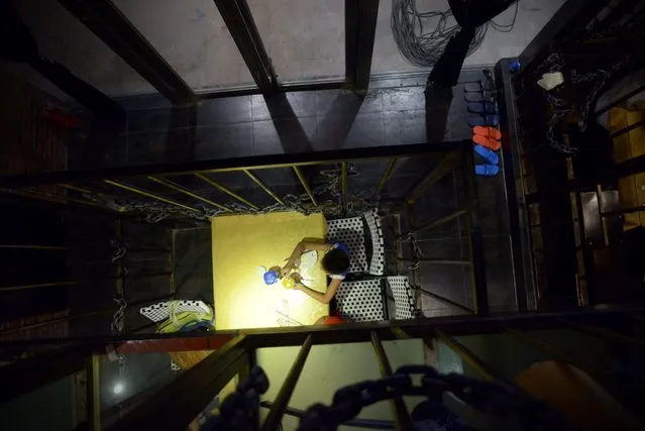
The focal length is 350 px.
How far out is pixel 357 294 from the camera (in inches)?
135

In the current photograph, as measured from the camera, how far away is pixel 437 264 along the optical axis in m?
3.43

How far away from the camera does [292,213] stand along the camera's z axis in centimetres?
324

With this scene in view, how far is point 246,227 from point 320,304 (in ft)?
3.26

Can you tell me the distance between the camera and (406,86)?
332 cm

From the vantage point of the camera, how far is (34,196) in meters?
1.87

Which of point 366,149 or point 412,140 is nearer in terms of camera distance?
point 366,149

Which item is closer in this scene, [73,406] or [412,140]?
[73,406]

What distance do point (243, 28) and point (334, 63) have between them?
144 centimetres

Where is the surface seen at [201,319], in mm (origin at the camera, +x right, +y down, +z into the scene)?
(-1103, 947, 3154)

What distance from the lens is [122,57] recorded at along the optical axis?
7.64ft

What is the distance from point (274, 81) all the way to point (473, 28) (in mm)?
1688

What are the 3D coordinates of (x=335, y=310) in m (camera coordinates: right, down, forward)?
(0.13, 0.94, 3.43)

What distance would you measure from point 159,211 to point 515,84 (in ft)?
11.0

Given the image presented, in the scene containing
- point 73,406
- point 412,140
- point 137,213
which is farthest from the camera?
point 412,140

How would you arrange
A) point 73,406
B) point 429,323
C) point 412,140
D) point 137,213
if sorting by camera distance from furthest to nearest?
point 412,140
point 137,213
point 73,406
point 429,323

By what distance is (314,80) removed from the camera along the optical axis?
3.35m

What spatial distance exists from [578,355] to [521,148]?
8.22ft

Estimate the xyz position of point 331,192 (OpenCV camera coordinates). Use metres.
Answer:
(0.09, -0.22, 3.25)

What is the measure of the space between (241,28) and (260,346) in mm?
1829

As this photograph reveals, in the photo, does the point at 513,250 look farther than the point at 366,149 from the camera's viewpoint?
Yes

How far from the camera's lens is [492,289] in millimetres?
3271

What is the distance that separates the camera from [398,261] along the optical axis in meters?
3.45
